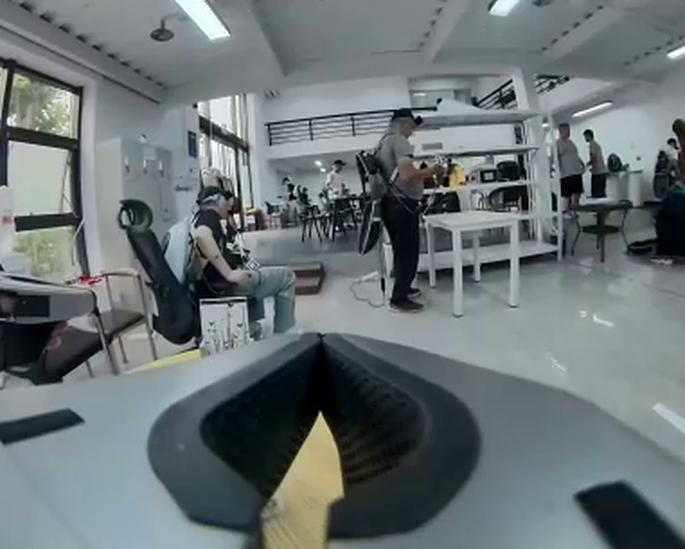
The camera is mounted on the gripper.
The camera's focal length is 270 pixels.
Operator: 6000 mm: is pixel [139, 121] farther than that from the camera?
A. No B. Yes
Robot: A
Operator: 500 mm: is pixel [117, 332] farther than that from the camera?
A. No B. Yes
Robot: B
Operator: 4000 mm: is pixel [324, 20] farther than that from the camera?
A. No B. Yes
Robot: A
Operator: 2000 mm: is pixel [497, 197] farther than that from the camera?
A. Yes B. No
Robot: A
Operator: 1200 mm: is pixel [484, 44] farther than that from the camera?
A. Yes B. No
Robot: A
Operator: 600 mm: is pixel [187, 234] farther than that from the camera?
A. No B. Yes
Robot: B
